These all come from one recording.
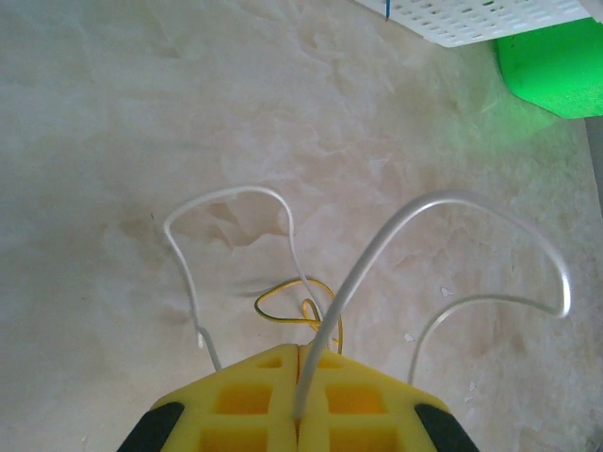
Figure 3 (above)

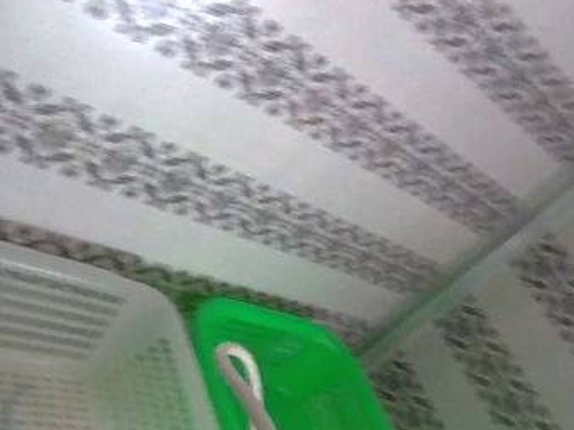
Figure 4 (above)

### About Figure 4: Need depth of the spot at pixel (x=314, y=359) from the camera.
~0.833 meters

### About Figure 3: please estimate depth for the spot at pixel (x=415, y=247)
~0.243 meters

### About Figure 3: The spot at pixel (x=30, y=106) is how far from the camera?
~0.122 meters

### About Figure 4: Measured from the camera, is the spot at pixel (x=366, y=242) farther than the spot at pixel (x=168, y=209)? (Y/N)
Y

